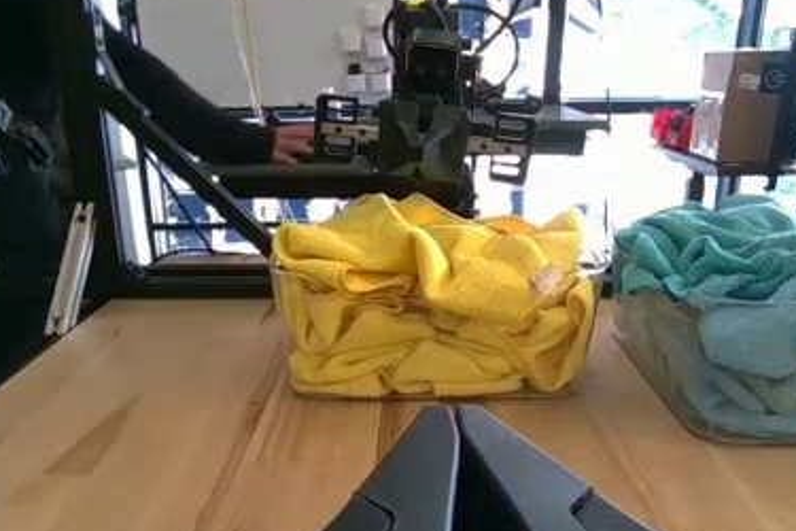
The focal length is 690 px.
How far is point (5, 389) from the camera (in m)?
0.562
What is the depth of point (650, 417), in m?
0.510
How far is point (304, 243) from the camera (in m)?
0.532
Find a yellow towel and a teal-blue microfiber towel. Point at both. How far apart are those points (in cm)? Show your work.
Yellow towel: pixel (436, 302), depth: about 48.5 cm
Teal-blue microfiber towel: pixel (705, 253), depth: about 51.7 cm
Gap across the image: about 20.8 cm
Depth gap = 51.7 - 48.5 = 3.2 cm
Distance = sqrt(gap across the image^2 + depth gap^2) = sqrt(20.8^2 + 3.2^2) = 21.0 cm
